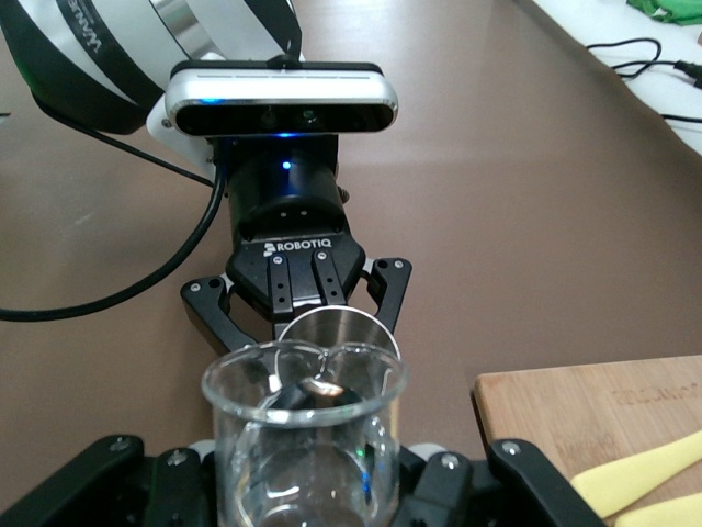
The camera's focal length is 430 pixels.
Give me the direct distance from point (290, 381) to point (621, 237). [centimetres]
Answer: ~38.9 cm
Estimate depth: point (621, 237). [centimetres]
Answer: ~40.3 cm
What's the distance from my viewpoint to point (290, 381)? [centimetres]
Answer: ~13.6 cm
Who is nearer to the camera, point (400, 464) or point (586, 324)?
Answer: point (400, 464)
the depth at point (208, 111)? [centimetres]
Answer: ~17.2 cm
